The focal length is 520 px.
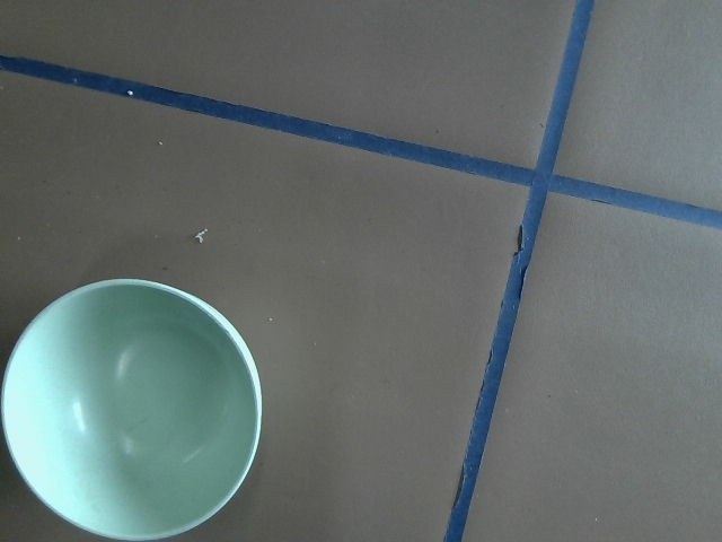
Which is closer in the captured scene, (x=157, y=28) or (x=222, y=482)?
(x=222, y=482)

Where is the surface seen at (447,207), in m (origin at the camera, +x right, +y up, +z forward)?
(0.050, 0.037, 0.309)

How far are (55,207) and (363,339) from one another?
204mm

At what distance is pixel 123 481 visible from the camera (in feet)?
0.96

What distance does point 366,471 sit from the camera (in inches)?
12.55

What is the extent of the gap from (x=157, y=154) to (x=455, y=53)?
0.19 metres

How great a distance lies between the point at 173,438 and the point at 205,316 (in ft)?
0.26

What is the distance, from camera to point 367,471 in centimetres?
31.9

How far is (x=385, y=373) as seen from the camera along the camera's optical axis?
0.32 meters

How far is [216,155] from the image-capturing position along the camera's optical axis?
31.2 cm

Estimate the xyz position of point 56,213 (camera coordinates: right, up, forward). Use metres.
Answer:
(-0.186, 0.034, 0.318)

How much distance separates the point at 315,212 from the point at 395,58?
0.334ft

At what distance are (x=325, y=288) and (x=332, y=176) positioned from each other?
0.07 m

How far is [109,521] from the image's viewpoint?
0.895 ft

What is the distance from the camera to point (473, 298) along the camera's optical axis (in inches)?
12.25

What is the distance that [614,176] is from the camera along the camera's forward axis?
0.30 metres

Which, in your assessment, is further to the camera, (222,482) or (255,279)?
(255,279)

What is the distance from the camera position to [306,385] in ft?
1.04

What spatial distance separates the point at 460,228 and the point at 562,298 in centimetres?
7.3

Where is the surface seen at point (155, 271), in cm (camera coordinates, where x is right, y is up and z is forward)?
(-12.6, -0.1, 31.8)
